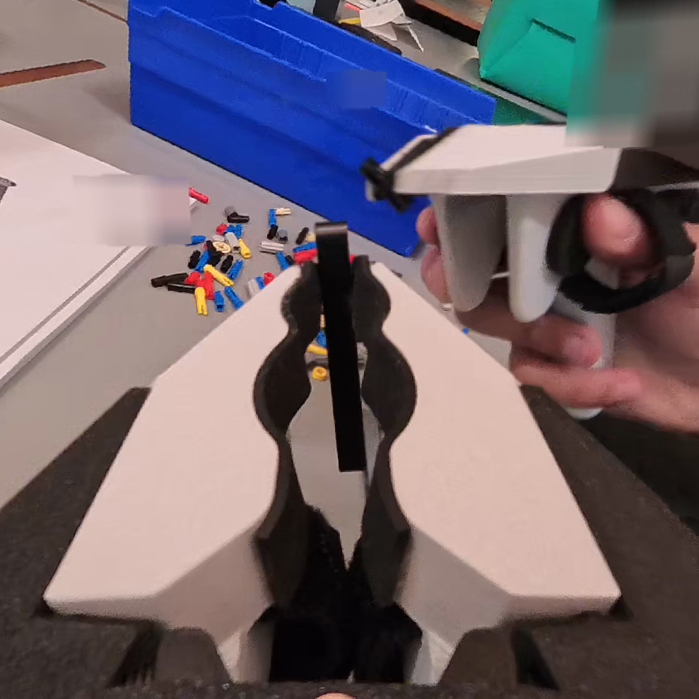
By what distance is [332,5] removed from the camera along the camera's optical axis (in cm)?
112.8

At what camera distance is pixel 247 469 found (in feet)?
0.266

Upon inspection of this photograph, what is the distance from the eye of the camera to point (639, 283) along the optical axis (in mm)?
169

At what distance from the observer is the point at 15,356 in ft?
0.827

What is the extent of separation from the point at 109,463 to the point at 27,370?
0.674 ft

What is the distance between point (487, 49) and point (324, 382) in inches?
45.94

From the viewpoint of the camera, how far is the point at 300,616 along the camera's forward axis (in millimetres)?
210

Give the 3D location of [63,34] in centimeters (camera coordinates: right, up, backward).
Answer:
(-30.1, 33.2, -58.6)

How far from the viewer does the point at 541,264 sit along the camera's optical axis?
0.173 meters

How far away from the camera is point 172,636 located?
0.061 meters

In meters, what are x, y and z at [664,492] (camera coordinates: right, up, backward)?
(0.171, -0.076, -0.312)

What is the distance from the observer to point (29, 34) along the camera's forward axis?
21.83 inches

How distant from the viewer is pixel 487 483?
8.0cm

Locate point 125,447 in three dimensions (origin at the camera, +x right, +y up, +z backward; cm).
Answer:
(-3.3, -1.4, -8.4)
